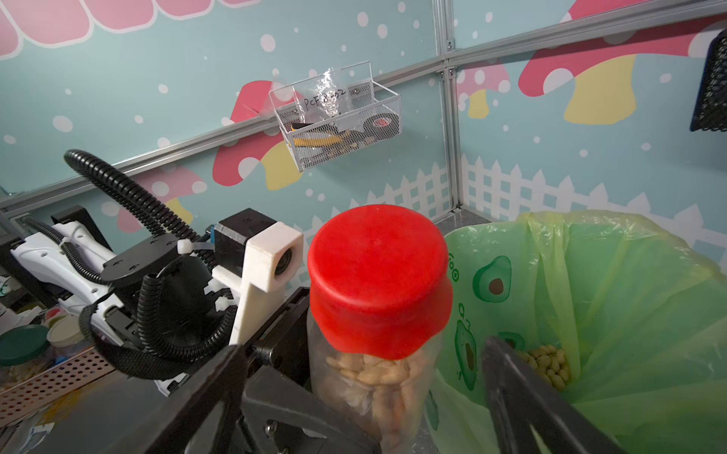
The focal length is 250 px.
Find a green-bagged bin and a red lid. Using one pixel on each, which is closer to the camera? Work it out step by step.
Green-bagged bin: at (592, 282), depth ≈ 28.5 cm
Red lid: at (377, 256), depth ≈ 11.1 cm
Compare the depths: 11.1 < 28.5
Answer: red lid
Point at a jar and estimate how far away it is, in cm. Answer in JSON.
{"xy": [379, 313], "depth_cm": 9.4}
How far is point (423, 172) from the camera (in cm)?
82.5
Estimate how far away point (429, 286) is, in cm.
9.9
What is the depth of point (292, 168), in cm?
66.3
